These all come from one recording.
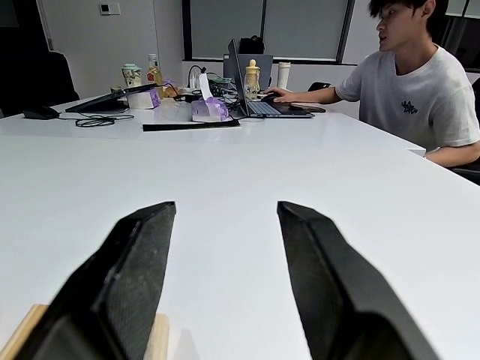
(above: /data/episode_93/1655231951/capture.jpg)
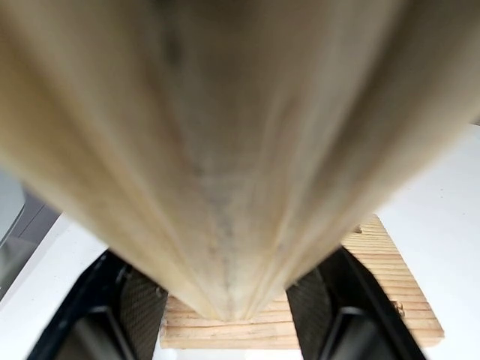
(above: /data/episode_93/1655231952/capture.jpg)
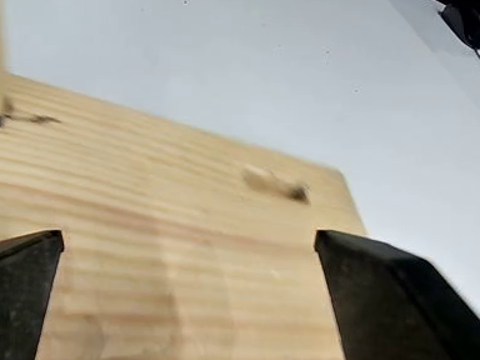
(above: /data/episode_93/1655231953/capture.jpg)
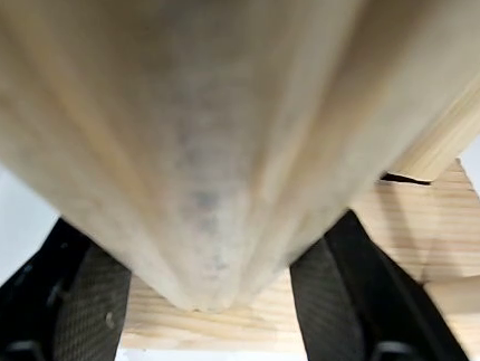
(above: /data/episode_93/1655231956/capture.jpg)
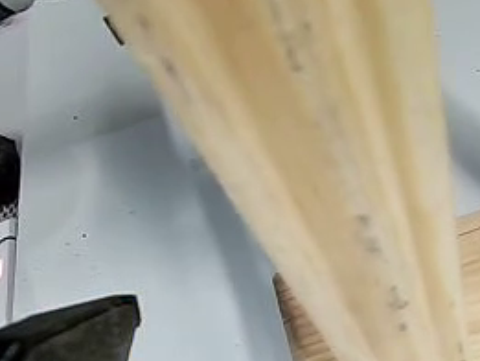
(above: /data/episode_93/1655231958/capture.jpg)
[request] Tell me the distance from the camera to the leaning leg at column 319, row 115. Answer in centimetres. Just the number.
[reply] 7.3
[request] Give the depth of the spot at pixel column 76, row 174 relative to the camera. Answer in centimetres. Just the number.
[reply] 48.5
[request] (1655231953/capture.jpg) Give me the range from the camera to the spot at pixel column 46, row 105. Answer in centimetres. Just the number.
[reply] 14.2
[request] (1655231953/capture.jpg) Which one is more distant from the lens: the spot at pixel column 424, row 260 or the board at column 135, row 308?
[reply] board at column 135, row 308
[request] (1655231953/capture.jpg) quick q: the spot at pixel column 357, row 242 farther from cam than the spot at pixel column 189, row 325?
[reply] No
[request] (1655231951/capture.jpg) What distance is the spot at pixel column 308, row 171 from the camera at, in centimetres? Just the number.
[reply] 38.1
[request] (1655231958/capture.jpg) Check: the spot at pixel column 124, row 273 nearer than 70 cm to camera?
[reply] Yes
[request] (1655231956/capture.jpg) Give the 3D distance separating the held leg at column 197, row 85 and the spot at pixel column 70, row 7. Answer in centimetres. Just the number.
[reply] 1.6
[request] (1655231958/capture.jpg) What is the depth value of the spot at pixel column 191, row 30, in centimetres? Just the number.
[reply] 6.4
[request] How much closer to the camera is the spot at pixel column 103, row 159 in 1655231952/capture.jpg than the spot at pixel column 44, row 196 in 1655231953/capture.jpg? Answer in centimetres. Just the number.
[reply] 5.7
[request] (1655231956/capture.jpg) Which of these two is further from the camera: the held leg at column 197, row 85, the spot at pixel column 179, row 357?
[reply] spot at pixel column 179, row 357
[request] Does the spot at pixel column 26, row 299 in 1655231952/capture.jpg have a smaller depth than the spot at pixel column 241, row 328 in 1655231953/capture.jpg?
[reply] No
